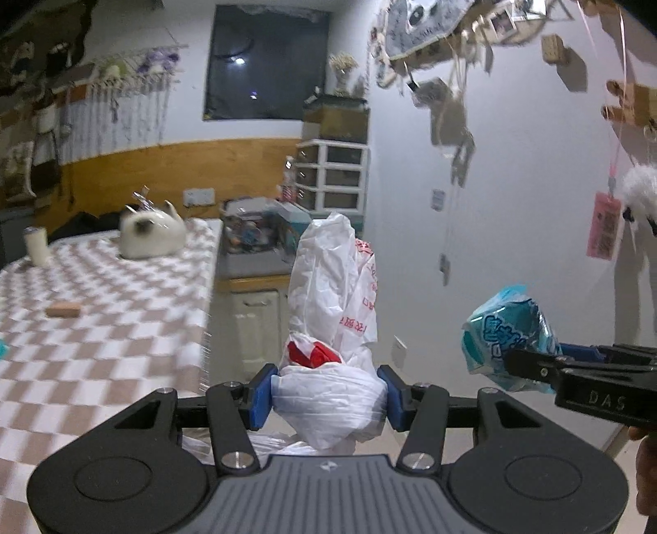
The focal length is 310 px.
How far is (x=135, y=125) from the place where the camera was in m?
1.198

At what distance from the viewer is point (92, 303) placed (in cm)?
39.4

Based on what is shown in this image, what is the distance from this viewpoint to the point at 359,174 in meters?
1.153

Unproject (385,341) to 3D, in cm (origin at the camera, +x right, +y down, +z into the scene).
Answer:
(21.9, 15.9, 115.9)

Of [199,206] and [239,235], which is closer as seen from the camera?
[239,235]

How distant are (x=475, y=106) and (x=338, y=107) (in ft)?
2.048

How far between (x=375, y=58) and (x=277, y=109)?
0.712 m

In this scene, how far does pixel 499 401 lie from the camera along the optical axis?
83 mm

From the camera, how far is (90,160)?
1169 millimetres

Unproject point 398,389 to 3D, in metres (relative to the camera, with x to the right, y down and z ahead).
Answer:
(0.027, 0.035, 0.114)

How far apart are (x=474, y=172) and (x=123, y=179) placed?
1629 millimetres

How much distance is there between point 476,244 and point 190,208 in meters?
1.410

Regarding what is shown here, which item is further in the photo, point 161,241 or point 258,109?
point 258,109

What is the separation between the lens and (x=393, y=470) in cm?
5.8

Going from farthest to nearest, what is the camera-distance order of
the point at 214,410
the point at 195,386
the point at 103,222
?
1. the point at 103,222
2. the point at 195,386
3. the point at 214,410

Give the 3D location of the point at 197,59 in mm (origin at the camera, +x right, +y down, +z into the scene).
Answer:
(-704, -1292, 1156)

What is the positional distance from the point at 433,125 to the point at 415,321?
0.598 metres

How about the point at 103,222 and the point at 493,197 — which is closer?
the point at 493,197

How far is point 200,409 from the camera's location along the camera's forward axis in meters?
0.091

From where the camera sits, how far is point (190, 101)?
125.6 cm

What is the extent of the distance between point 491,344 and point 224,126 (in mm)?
1668

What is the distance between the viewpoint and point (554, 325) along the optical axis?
46.2 cm

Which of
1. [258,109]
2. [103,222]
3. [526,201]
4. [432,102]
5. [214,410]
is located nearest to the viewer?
[214,410]
